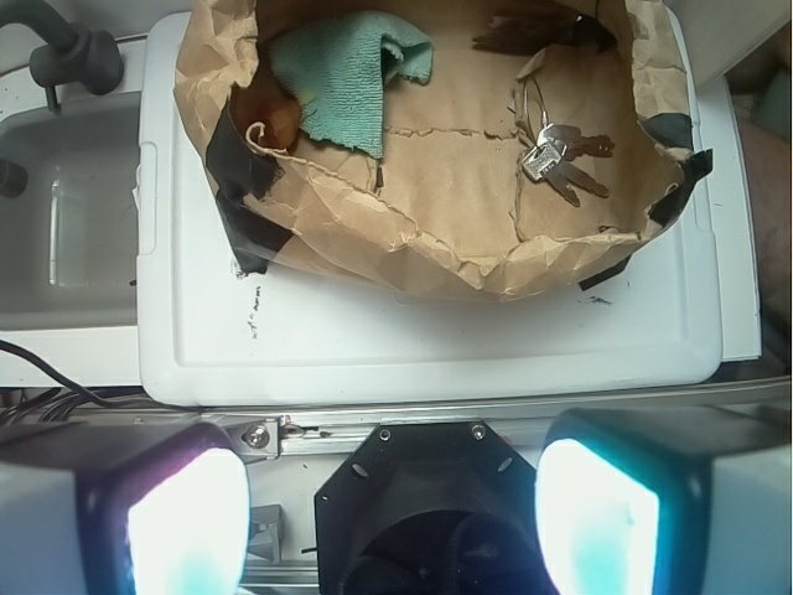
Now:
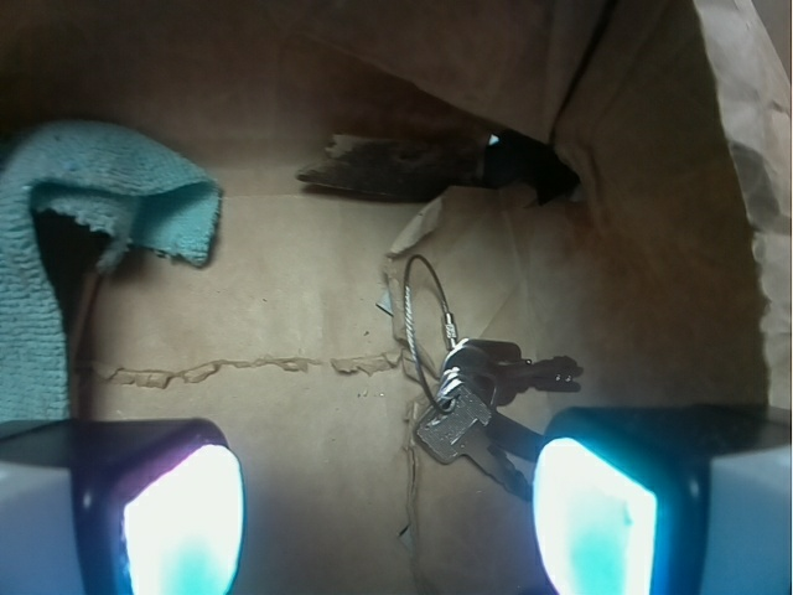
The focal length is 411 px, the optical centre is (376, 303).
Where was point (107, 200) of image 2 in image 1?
[398, 46]
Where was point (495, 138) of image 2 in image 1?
[580, 17]
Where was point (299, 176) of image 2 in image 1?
[473, 39]
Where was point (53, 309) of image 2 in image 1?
[381, 89]
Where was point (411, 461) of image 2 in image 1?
[519, 180]
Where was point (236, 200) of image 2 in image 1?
[439, 52]
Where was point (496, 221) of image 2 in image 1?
[577, 65]
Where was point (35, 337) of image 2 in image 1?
[371, 102]
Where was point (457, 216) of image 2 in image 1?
[554, 62]
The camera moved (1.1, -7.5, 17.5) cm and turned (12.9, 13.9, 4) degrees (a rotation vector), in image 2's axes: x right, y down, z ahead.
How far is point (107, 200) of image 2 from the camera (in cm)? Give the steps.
Same point in image 1: (398, 46)
Lens distortion: too large to triangulate
Depth ≈ 10.8 cm
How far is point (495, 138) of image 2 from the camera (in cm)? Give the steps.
Same point in image 1: (580, 17)
Lens distortion: too large to triangulate
Depth ≈ 15.7 cm
